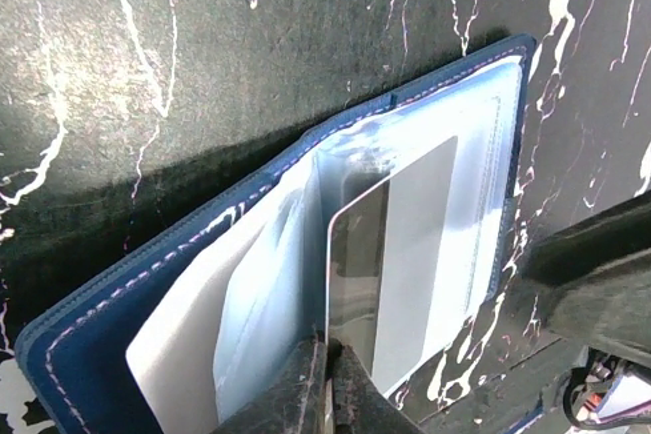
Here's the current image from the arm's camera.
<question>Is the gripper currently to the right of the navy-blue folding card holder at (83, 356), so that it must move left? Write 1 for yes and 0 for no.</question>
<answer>1</answer>
